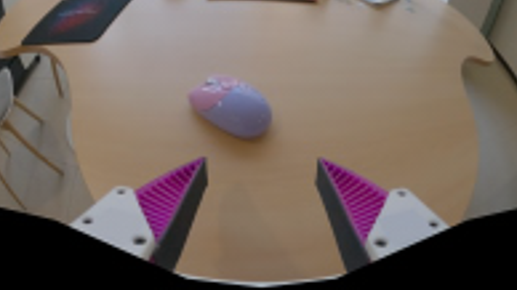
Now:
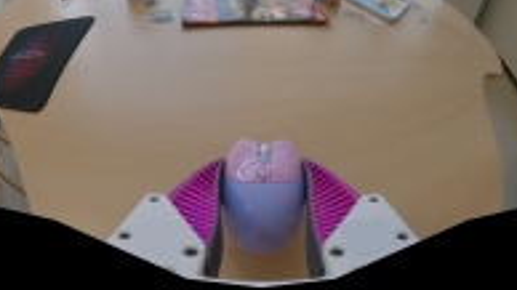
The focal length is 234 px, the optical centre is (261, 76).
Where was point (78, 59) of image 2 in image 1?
[127, 13]
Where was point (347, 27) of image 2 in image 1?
[333, 6]
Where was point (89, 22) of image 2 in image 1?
out of view
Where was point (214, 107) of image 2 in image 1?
[225, 39]
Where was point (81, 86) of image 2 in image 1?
[130, 27]
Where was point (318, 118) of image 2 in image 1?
[295, 51]
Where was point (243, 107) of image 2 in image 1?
[245, 41]
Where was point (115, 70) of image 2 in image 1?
[158, 19]
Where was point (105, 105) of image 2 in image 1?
[149, 36]
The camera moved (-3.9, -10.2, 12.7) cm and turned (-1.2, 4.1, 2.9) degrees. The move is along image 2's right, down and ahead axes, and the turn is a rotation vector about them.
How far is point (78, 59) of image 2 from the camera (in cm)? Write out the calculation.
In image 1: (127, 13)
Lens distortion: too large to triangulate
Depth by eye: about 28.0 cm
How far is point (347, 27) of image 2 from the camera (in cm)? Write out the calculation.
In image 1: (333, 6)
Lens distortion: too large to triangulate
Depth by eye: about 44.9 cm
